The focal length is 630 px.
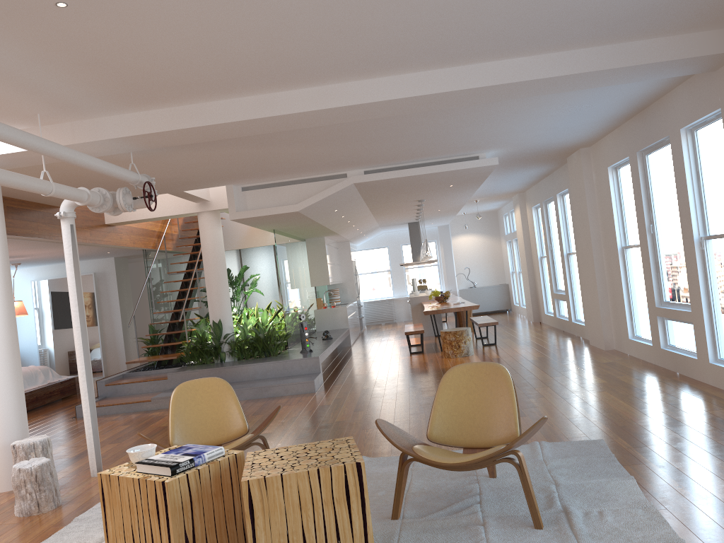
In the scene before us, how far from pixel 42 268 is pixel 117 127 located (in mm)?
9156

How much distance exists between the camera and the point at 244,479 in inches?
108

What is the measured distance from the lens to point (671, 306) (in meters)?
6.48

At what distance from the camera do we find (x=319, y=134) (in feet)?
19.1

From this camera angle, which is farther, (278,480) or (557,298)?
(557,298)

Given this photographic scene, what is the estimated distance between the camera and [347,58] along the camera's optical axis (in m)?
4.16

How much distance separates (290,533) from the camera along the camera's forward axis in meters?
2.76

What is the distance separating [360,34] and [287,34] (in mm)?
447

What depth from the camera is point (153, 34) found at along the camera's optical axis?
344 centimetres

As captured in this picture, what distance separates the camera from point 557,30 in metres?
4.11

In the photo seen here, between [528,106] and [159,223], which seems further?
[159,223]

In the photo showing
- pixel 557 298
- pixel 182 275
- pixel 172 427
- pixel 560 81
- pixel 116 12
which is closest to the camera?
pixel 116 12

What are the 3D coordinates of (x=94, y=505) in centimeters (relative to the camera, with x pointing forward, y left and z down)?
(430, 184, 161)

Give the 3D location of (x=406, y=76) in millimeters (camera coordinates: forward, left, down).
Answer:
(4637, -327, -1441)

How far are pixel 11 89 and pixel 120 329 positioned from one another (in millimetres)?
9214

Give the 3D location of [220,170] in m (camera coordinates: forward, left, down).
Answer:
(6.91, 1.55, -1.12)

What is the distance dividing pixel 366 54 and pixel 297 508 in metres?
2.85

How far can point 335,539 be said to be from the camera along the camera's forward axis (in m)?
2.78

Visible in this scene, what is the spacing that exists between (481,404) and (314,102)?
8.23ft

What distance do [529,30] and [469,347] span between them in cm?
595

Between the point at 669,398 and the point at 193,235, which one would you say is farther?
the point at 193,235

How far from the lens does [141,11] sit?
124 inches

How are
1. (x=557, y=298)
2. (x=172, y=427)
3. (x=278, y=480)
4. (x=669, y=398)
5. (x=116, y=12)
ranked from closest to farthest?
(x=278, y=480) → (x=116, y=12) → (x=172, y=427) → (x=669, y=398) → (x=557, y=298)
